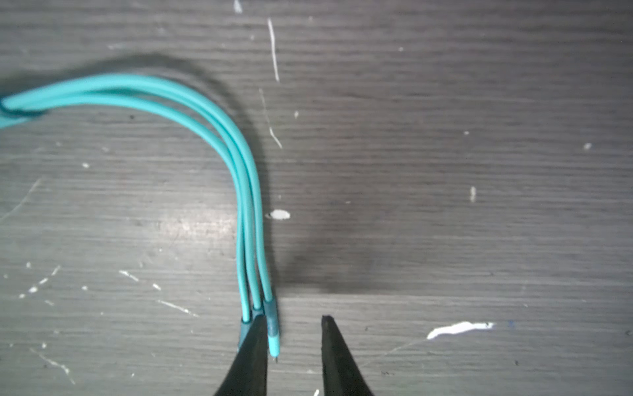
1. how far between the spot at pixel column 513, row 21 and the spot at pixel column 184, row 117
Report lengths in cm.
11 cm
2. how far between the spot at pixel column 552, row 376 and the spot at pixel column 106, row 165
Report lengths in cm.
24 cm
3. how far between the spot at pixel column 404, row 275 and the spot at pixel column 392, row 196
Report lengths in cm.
4 cm
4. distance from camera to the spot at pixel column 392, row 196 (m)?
0.09 m
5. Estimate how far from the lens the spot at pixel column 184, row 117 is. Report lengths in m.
0.08 m
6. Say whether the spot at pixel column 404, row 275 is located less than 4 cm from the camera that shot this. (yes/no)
no
